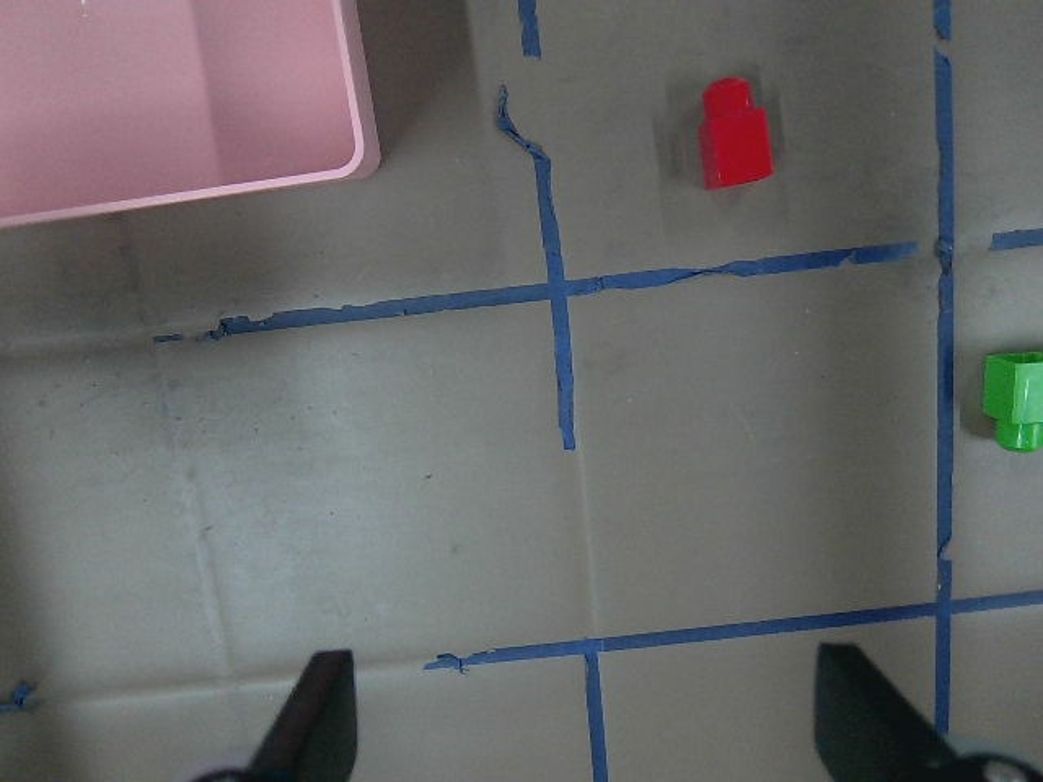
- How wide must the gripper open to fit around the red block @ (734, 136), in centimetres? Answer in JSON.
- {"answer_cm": 3.7}
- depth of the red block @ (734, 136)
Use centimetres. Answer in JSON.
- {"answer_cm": 41.8}
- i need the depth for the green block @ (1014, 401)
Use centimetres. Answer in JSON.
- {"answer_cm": 44.9}
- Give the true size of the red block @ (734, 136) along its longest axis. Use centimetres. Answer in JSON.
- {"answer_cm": 6.0}
